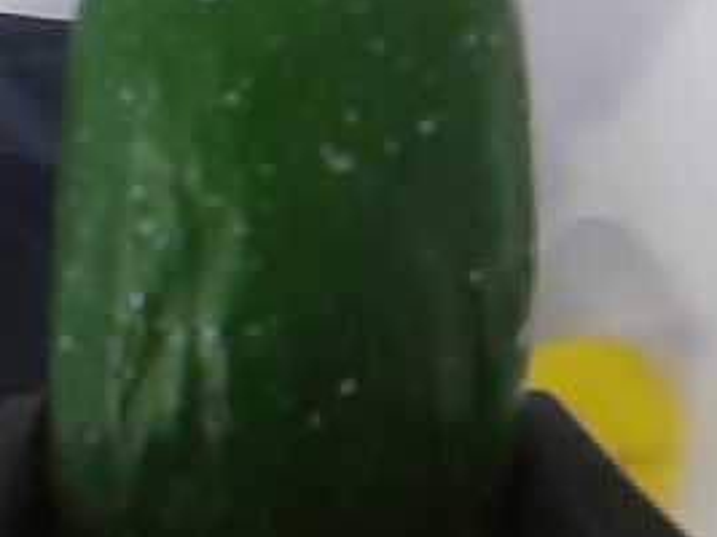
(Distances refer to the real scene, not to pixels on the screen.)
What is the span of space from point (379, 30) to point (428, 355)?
24 millimetres

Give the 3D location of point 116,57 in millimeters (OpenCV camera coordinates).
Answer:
(-18, -16, 96)

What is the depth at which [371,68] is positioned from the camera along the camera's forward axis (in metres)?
0.09

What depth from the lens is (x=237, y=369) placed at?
0.09m

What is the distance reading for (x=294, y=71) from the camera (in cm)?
9.1

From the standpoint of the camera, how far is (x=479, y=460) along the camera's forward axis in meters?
0.10

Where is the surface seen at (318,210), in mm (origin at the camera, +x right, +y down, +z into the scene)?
(-3, -4, 92)

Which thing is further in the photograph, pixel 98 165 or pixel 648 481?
pixel 648 481

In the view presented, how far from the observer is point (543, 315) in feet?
1.07

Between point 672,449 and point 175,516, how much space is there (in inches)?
8.14

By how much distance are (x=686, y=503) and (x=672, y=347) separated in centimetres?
3.6

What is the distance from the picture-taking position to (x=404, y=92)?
0.09 meters

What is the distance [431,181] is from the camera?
95 millimetres

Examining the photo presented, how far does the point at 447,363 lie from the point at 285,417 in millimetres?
13

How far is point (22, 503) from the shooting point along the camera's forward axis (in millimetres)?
96

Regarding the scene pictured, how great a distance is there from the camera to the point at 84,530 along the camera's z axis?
10.0 cm

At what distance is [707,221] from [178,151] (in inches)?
9.25

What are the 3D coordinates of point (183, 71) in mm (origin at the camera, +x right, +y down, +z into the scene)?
(-12, -14, 92)
